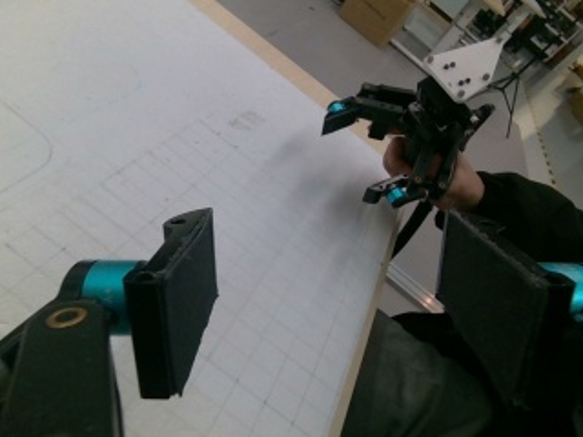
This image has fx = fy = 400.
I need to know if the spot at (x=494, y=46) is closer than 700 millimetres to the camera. yes
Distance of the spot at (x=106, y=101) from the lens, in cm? ~35.5 centimetres
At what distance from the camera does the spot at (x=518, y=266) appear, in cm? ~7.3 centimetres
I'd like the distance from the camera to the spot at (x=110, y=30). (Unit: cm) ~42.2 centimetres
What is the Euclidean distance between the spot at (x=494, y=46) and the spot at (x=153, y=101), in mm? ~329 millimetres
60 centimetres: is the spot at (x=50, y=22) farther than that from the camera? no
